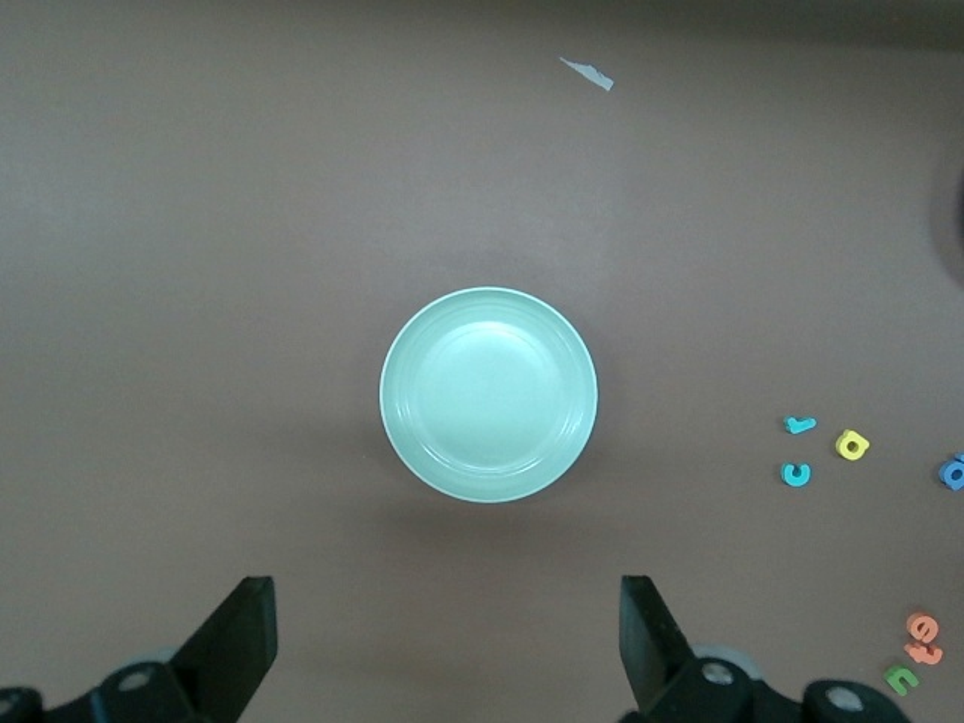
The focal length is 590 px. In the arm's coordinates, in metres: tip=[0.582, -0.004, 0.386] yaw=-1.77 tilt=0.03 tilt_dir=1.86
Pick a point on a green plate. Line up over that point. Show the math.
Green plate: pixel (487, 395)
Going straight down, the gripper lands at: (487, 391)
Offset right in the picture ≈ -0.001 m
Offset up in the picture ≈ -0.003 m
Picture right, in the arm's axes = (cos(yaw), sin(yaw)) = (cos(-1.77), sin(-1.77)) = (-0.198, -0.980)
Picture up, in the arm's axes = (-sin(yaw), cos(yaw)) = (0.980, -0.198)
Move = offset right × picture right + offset up × picture up = -0.001 × (-0.198, -0.980) + (-0.003) × (0.980, -0.198) = (-0.003, 0.002) m
Target = tip + move = (0.582, -0.004) + (-0.003, 0.002) = (0.579, -0.002) m
Length of the move = √((-0.003)² + 0.002²) = 0.004 m
Lined up already (within 0.02 m)? 0.004 < 0.02, so yes
